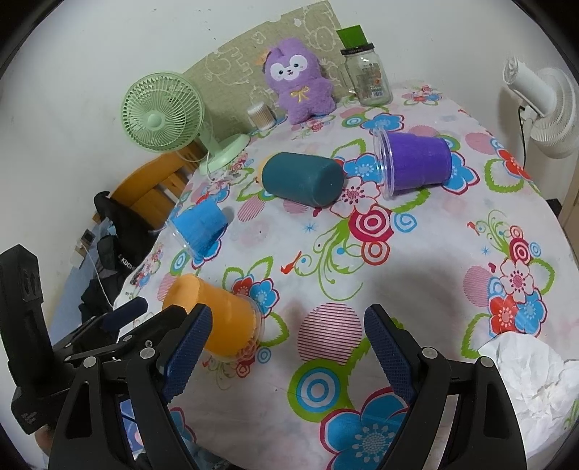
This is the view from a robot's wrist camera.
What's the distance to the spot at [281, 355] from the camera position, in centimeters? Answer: It's roughly 18.7 centimeters from the lens.
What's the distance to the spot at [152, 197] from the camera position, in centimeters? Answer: It's roughly 83.7 centimeters from the lens.
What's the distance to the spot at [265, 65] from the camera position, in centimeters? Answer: It's roughly 40.8 centimeters from the lens.
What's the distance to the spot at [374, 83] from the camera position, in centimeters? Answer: It's roughly 33.3 centimeters from the lens.
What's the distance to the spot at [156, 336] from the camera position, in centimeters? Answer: It's roughly 11.2 centimeters from the lens.
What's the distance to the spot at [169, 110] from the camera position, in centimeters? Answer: It's roughly 36.8 centimeters from the lens.
